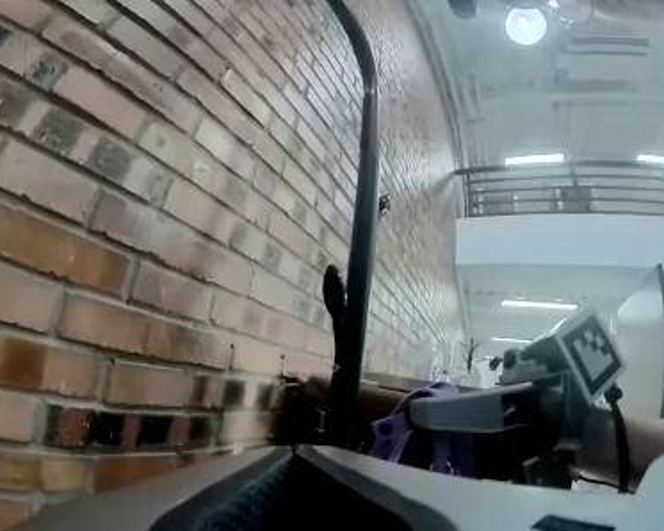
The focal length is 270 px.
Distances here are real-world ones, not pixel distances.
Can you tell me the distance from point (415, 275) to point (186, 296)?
1.283 meters

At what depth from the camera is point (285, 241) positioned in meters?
0.522

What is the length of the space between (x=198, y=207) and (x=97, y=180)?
0.141 meters

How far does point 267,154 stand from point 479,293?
4929 millimetres

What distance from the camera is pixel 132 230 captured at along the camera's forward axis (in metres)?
0.272

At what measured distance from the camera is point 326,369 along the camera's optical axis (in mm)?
629

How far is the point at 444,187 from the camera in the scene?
2615mm

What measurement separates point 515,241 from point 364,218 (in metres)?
3.719

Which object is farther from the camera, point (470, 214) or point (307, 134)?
point (470, 214)

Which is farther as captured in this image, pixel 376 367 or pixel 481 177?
pixel 481 177

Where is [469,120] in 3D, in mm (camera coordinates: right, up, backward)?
(2555, 2727, -4671)

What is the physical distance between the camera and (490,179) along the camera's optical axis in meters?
3.891

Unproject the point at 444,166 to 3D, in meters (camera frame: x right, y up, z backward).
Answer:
(1.163, 1.038, -2.739)

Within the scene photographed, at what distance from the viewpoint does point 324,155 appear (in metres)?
0.672

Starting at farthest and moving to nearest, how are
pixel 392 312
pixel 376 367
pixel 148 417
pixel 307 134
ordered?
1. pixel 392 312
2. pixel 376 367
3. pixel 307 134
4. pixel 148 417

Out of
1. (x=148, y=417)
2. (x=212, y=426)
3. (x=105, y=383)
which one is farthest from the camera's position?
(x=212, y=426)

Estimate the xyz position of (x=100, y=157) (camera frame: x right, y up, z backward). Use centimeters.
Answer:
(-25.9, 13.8, -24.1)

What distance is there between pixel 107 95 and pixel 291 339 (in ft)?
1.623

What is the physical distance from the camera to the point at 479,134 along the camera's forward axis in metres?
4.856

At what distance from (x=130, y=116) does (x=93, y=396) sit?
0.347 m

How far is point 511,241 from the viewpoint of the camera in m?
3.207

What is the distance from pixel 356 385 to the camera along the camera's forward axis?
0.217 m

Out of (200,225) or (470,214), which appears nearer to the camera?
(200,225)
